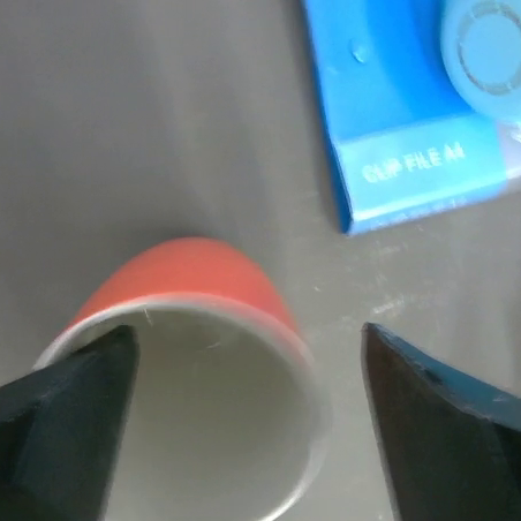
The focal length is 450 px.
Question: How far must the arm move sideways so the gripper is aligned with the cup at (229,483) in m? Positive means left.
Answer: 0.005

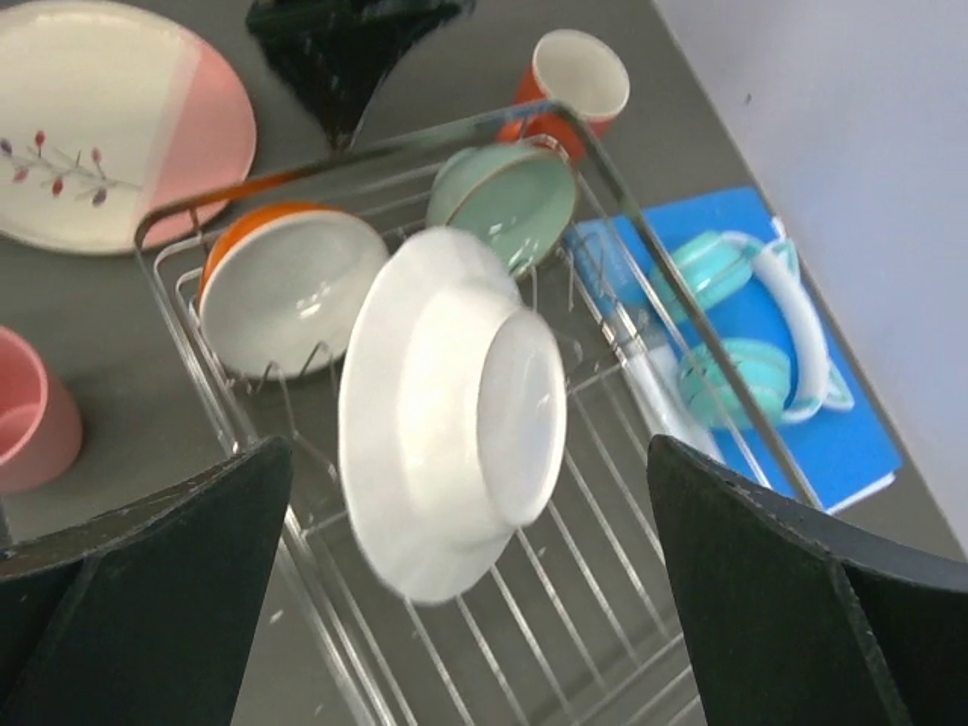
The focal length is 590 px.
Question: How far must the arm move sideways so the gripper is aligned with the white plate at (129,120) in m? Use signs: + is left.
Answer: 0.256

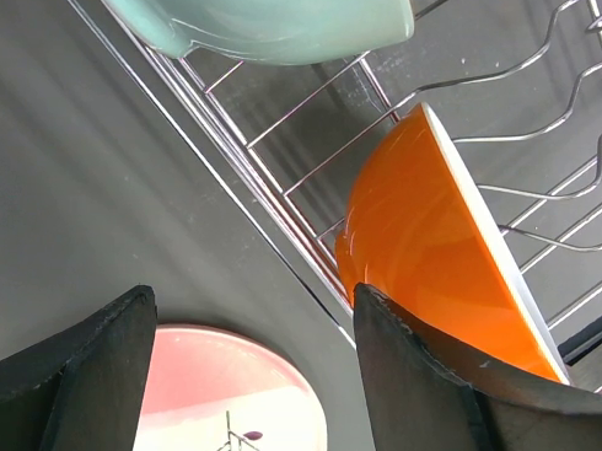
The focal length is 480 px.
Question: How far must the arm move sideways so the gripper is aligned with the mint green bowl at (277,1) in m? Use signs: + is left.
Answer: -0.005

